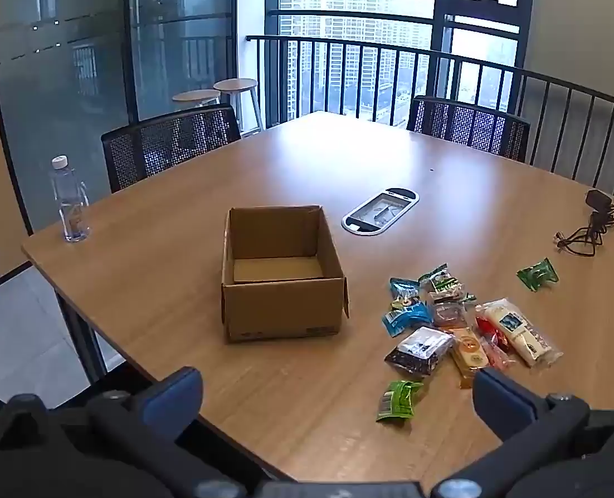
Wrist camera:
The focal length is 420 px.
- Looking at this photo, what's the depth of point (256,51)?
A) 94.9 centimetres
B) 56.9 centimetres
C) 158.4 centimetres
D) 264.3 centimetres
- D
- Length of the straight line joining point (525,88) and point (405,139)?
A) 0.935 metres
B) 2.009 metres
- A
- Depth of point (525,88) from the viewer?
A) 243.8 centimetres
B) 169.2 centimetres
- B
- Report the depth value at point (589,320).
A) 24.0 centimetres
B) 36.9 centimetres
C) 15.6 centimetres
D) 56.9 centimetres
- D
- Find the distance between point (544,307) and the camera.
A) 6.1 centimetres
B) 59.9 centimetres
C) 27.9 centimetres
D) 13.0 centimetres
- B
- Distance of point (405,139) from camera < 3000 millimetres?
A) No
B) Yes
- B
